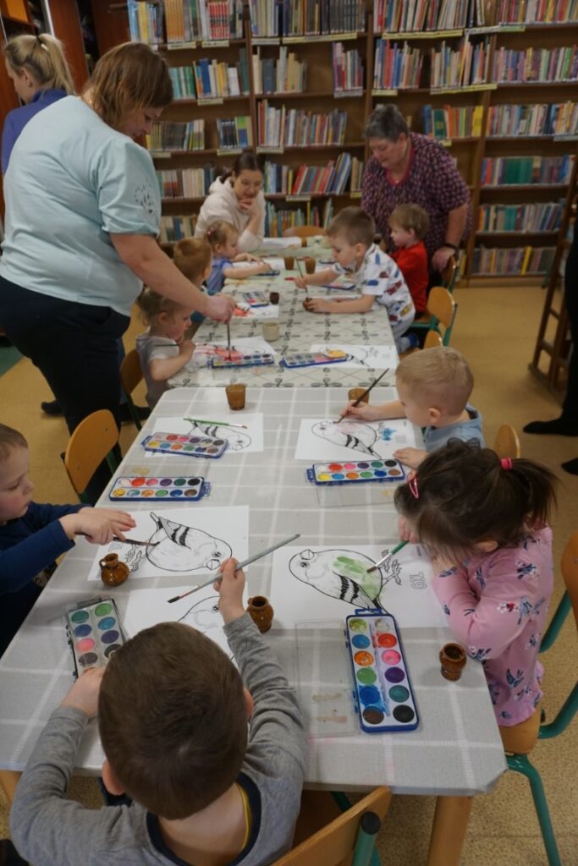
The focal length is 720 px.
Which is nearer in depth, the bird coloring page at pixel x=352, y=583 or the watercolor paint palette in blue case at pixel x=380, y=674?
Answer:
the watercolor paint palette in blue case
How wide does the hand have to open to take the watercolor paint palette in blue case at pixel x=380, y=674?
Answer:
0.3ft
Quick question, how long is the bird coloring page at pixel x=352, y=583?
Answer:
0.9ft
